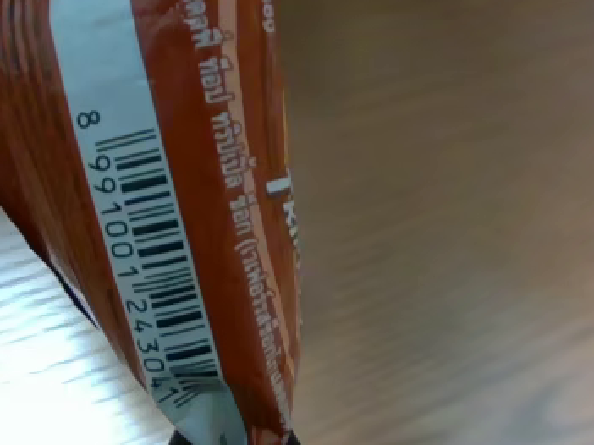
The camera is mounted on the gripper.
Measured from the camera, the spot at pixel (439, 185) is 18.0 centimetres away.
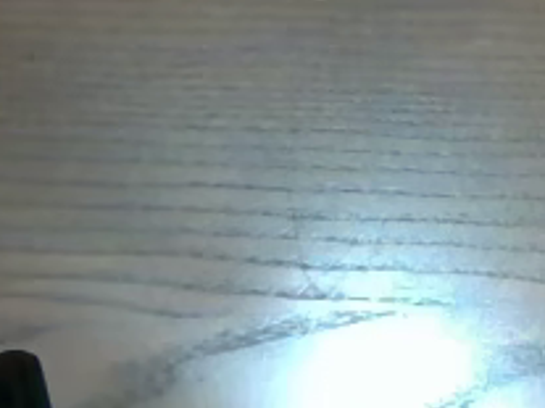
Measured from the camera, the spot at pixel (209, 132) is 26.2 centimetres away.
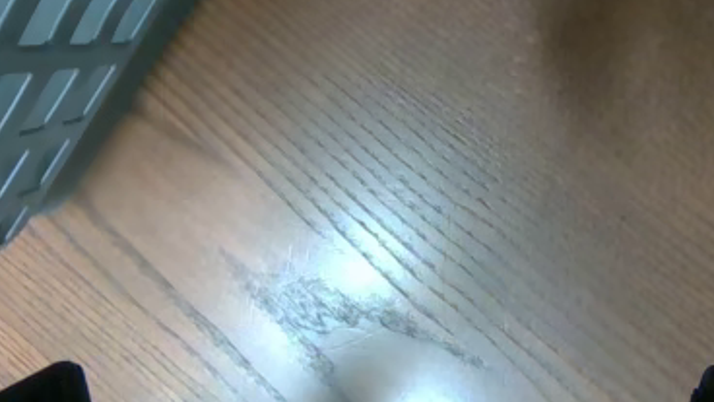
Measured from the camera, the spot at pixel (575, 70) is 23.4 centimetres away.
